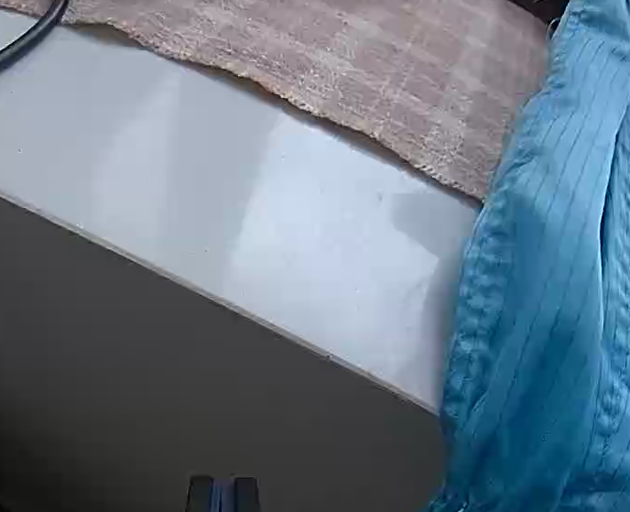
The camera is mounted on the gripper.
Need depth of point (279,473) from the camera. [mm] ~192 mm
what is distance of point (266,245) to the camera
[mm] ~149 mm
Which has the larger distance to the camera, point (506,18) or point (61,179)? point (506,18)
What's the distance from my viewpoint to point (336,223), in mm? ~160 mm
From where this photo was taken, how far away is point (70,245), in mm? ~139 mm
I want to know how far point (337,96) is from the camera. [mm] ~192 mm
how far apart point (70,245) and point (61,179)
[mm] ~19 mm
